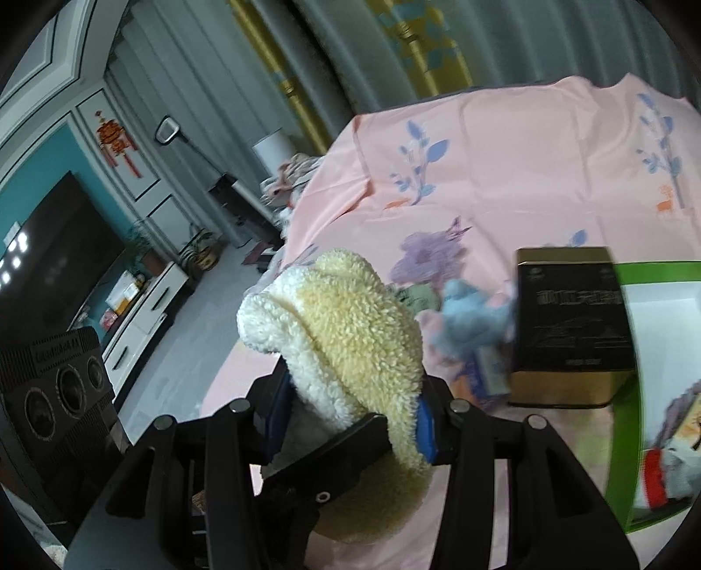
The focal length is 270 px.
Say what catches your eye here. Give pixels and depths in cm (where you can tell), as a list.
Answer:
- towel (351, 333): 9.5 cm
- green-rimmed box (622, 395)

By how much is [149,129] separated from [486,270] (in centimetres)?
244.4

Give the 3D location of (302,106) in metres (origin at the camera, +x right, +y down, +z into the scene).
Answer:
(-0.221, -0.792, 0.979)

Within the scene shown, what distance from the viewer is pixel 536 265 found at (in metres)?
0.23

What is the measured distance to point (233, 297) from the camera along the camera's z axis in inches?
64.56

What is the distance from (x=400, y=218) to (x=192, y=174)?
6.297 feet

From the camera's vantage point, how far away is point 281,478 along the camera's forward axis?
2.64 inches

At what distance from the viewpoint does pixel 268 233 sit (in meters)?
1.44

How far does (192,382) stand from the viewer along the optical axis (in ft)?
4.07

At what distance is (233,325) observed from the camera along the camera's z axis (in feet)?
4.71

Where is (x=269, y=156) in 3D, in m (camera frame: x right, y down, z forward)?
(-0.375, -0.589, 1.074)

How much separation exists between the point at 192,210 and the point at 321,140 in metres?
1.64

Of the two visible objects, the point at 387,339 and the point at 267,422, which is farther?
the point at 387,339

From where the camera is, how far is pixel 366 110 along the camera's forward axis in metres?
0.93

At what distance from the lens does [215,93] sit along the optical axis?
1.06 m

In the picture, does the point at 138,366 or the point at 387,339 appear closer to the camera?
the point at 387,339

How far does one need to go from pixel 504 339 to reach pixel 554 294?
69 mm

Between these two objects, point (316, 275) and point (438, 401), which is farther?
point (316, 275)
